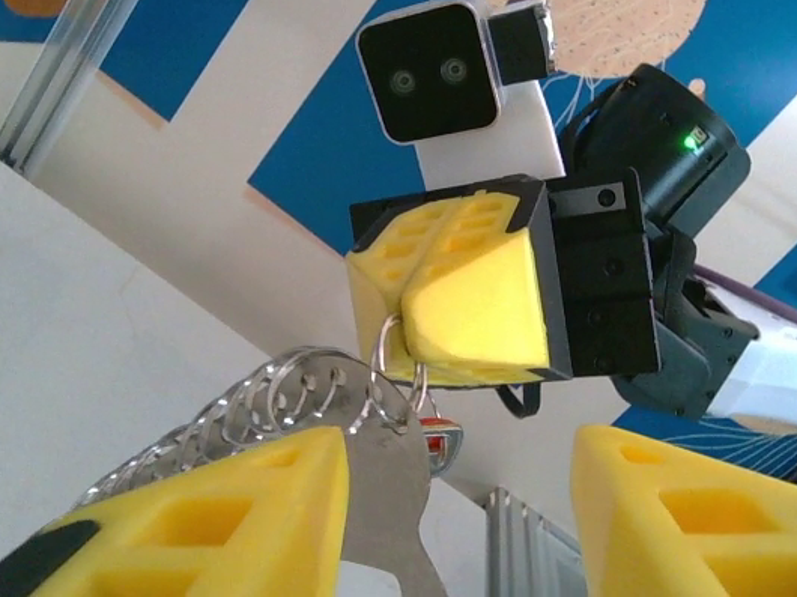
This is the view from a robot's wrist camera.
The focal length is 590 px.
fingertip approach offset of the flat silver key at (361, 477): 16 mm
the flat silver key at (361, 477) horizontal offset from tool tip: 20 mm left
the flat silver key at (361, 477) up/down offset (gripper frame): 23 mm down
